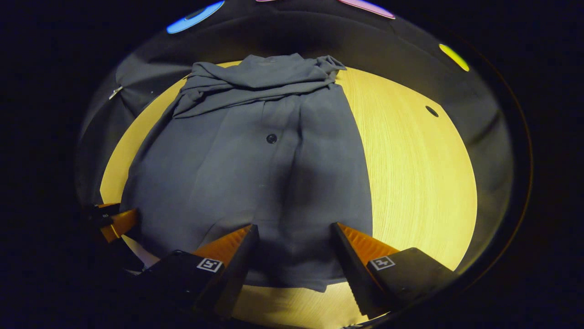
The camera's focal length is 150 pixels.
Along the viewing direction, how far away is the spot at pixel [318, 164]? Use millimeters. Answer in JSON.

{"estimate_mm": 172}

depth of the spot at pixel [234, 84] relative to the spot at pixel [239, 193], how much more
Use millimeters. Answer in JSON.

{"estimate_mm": 91}

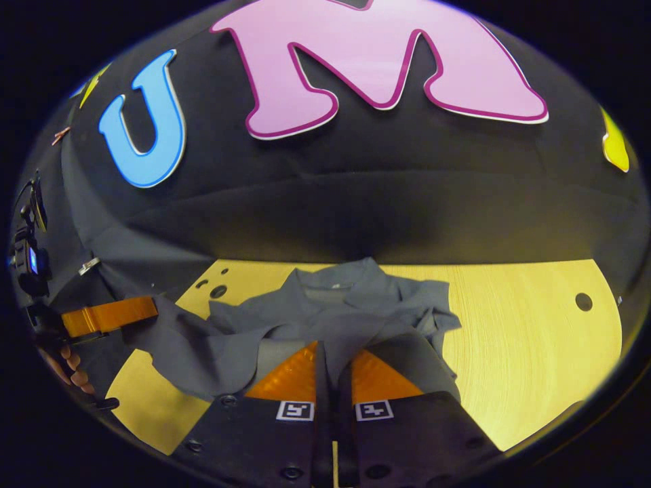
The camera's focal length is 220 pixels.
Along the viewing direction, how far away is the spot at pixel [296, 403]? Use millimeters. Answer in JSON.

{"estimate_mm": 63}

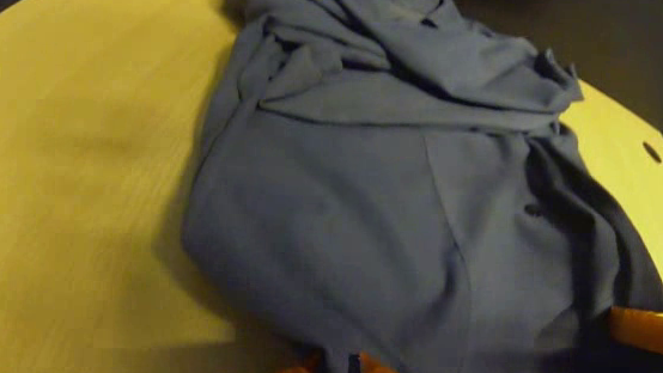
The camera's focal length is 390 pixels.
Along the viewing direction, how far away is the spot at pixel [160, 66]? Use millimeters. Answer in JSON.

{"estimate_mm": 273}

